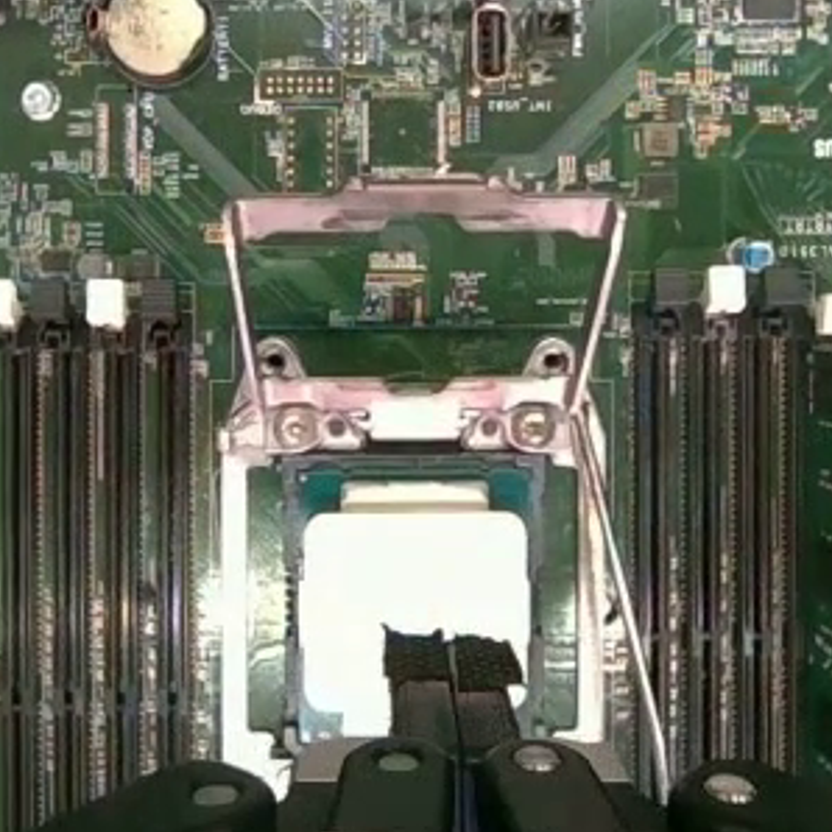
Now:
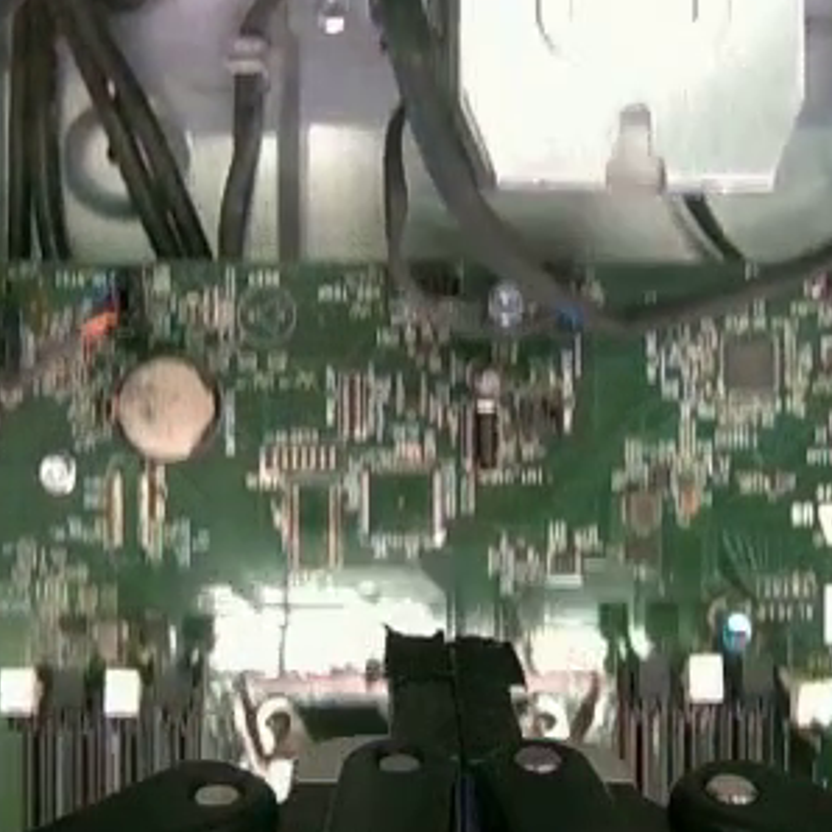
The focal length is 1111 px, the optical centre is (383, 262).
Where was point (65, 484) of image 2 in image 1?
[48, 111]
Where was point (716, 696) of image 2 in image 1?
[737, 307]
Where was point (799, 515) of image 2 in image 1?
[823, 149]
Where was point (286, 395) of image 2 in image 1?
[282, 19]
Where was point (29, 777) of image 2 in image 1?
[8, 418]
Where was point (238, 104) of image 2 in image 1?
out of view
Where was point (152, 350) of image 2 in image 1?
out of view
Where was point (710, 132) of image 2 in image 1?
out of view
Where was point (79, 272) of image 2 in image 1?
out of view
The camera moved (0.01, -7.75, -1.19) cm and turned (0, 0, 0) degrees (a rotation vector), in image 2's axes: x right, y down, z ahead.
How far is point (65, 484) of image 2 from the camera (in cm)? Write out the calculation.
In image 1: (48, 111)
Lens distortion: small
Without the rotation = (48, 111) rotated by (0, 0, 0) degrees = (48, 111)
Parallax in y = 111 - 484 = -373 px
Pixels from centre = 111 - 262 = -151 px
Depth = (focal length * move down - pixels from centre * move ahead) / parallax = (1111 * (-7.75) - (-151) * (-1.19)) / (-373) = (-8610.25 - 179.69) / (-373) = -8789.94 / (-373) = 23.6 cm
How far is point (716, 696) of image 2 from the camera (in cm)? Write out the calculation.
In image 1: (737, 307)
Lens distortion: small
Without the rotation = (737, 307) rotated by (0, 0, 0) degrees = (737, 307)
Parallax in y = 307 - 696 = -389 px
Pixels from centre = 307 - 262 = 45 px
Depth = (focal length * move down - pixels from centre * move ahead) / parallax = (1111 * (-7.75) - 45 * (-1.19)) / (-389) = (-8610.25 - (-53.55)) / (-389) = -8556.7 / (-389) = 22.0 cm
